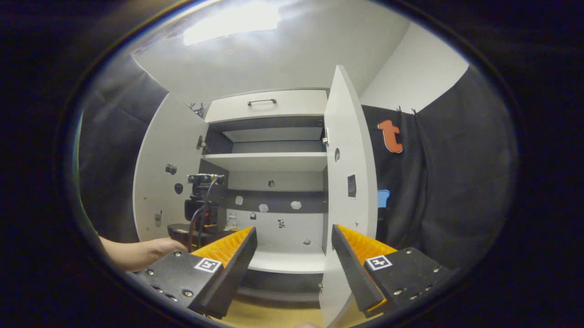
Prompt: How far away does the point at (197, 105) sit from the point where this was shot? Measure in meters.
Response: 0.950 meters.

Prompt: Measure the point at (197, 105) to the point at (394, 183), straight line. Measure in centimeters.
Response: 164.0 centimeters.

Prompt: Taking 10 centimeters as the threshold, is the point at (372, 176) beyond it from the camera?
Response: Yes.

